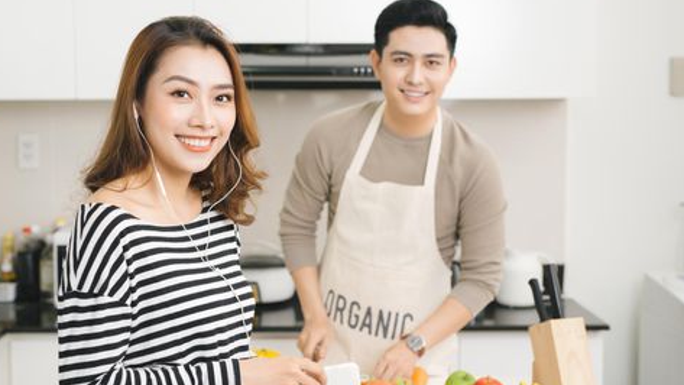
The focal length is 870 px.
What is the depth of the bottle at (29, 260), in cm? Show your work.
Endpoints: (31, 226), (25, 303)
Physical size ≈ 26.0 cm
Size in pixels = sqrt((31 - 25)^2 + (303 - 226)^2) = 77 px
Depth = focal length * physical size / size in pixels = 870 * 26.0 / 77 = 293.8 cm
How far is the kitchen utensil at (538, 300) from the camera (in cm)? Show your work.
Endpoints: (532, 278), (545, 321)
Physical size ≈ 8.4 cm
Size in pixels = sqrt((545 - 532)^2 + (321 - 278)^2) = 45 px
Depth = focal length * physical size / size in pixels = 870 * 8.4 / 45 = 162.4 cm
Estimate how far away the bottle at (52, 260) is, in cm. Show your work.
Endpoints: (62, 217), (53, 302)
Physical size ≈ 28.5 cm
Size in pixels = sqrt((62 - 53)^2 + (302 - 217)^2) = 85 px
Depth = focal length * physical size / size in pixels = 870 * 28.5 / 85 = 291.7 cm
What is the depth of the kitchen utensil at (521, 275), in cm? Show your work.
Endpoints: (518, 250), (518, 307)
Physical size ≈ 18.5 cm
Size in pixels = 307 - 250 = 57 px
Depth = focal length * physical size / size in pixels = 870 * 18.5 / 57 = 282.4 cm
